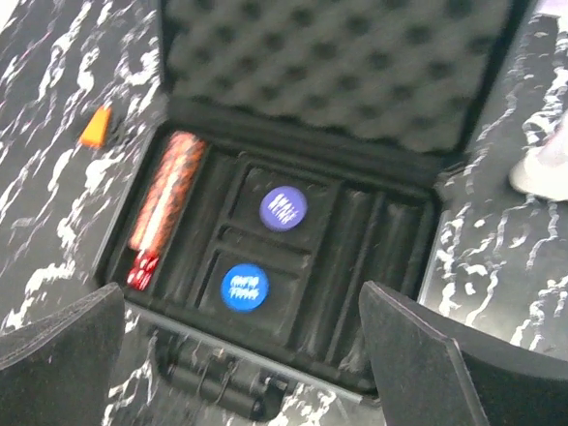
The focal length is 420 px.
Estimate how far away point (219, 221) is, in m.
0.451
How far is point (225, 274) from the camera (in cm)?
45.2
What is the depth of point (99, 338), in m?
0.121
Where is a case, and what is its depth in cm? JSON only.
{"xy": [325, 89], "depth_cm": 40.1}
